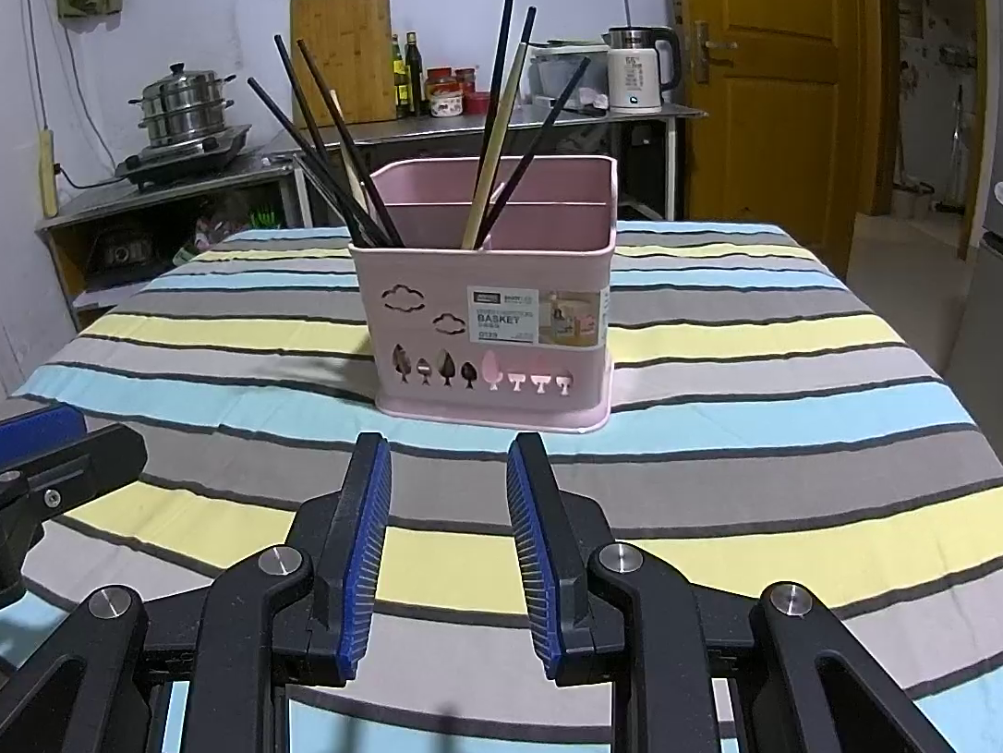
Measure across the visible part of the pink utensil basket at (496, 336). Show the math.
Actual size ≈ 13.6 cm
Edges: (360, 288), (607, 294)
Apparent size = sqrt((607 - 360)^2 + (294 - 288)^2) = 247 px
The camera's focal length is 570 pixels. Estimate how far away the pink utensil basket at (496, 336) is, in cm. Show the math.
Distance = focal length * actual size / apparent size = 570 * 13.6 / 247 = 31.4 cm
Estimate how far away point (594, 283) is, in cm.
28.0
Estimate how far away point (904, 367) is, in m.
0.295
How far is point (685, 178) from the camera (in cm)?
157.3
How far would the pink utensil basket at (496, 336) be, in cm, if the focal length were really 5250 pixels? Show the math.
Distance = focal length * actual size / apparent size = 5250 * 13.6 / 247 = 289.1 cm
